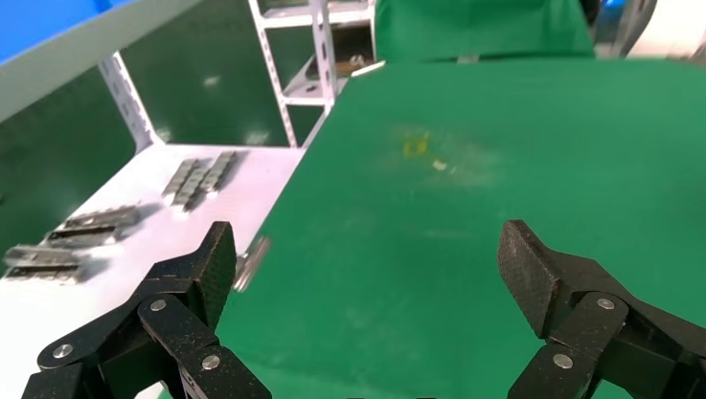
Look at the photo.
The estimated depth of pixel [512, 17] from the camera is 1.217 m.
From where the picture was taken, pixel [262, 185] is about 0.745 m away.
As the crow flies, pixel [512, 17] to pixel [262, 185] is 0.924 m.
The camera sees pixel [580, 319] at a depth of 0.099 m.
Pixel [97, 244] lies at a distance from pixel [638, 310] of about 0.752 m.
